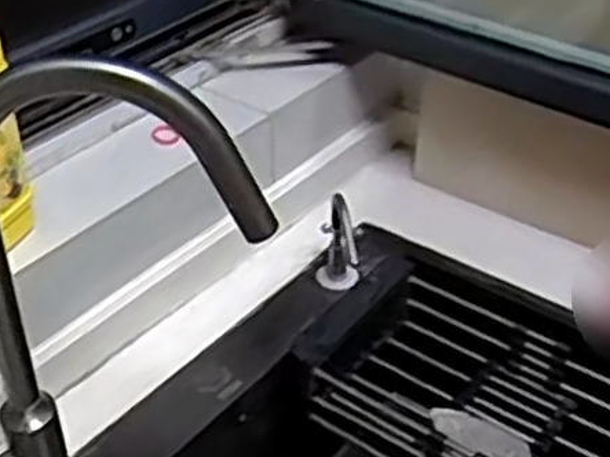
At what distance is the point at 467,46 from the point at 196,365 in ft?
1.309

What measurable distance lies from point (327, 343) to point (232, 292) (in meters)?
0.123

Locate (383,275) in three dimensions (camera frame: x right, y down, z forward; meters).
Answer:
(0.083, 0.050, 1.018)

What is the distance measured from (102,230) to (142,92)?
0.430m

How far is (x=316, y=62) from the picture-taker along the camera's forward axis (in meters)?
1.078

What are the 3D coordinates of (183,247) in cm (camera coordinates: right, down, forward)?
(-12.2, 1.9, 96.6)

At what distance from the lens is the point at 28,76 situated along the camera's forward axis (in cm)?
53.9

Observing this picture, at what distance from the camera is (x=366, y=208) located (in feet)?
3.489

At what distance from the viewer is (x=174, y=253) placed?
967mm

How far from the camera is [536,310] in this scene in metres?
0.956

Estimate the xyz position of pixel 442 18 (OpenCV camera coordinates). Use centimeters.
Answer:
(13.6, -20.7, 95.2)

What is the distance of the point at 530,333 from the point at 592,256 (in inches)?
3.84

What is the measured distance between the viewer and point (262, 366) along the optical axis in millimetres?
918

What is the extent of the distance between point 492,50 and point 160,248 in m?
0.379

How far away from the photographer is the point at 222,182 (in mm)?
569

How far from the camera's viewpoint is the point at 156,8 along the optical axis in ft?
3.806

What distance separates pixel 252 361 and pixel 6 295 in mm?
331

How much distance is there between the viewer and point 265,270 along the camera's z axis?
39.87 inches
